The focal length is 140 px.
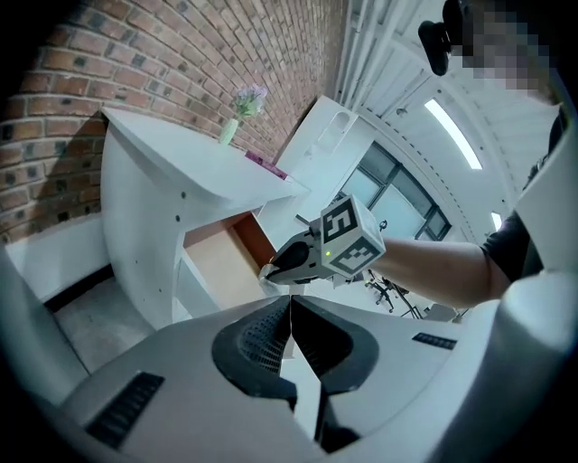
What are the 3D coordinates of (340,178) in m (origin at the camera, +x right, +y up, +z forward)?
(1.177, 1.165, 2.901)

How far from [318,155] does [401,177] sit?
88.72 inches

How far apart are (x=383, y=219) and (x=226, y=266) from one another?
3.894 m

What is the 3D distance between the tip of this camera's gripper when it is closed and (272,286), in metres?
0.154

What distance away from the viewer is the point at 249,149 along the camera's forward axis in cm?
113.9

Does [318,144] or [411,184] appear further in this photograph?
[411,184]

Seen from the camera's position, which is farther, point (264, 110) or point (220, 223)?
point (264, 110)

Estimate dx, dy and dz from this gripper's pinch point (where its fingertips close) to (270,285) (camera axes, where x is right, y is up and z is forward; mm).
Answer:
(-44, -53, 138)

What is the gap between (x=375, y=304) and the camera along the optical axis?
1.856m

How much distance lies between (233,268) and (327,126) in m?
1.963

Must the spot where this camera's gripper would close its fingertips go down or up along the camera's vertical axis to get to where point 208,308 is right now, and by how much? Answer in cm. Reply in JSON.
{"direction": "down", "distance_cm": 8.8}

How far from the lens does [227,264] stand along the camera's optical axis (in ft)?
1.292

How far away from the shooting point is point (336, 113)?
1426 millimetres

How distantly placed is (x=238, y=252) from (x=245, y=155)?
0.488m

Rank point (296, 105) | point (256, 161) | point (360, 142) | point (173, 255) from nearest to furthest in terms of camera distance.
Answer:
point (173, 255) → point (256, 161) → point (296, 105) → point (360, 142)

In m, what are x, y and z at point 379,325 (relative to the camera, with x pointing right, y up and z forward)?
(0.047, -0.050, 0.054)

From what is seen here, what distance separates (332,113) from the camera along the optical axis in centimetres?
143.3

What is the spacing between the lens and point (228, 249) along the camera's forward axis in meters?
0.431

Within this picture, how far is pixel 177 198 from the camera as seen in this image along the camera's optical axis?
0.134 m

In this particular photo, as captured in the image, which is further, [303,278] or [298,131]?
[298,131]

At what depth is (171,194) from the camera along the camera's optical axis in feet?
0.440

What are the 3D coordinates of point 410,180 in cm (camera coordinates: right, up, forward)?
(316.8, 128.7, 276.0)

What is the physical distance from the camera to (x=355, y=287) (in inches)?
81.75

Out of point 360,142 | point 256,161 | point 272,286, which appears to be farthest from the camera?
point 360,142

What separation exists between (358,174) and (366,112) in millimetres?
1497

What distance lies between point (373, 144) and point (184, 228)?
396.0 cm

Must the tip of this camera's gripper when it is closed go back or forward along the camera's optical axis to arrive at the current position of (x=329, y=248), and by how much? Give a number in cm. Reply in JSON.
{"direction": "forward", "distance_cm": 4.4}
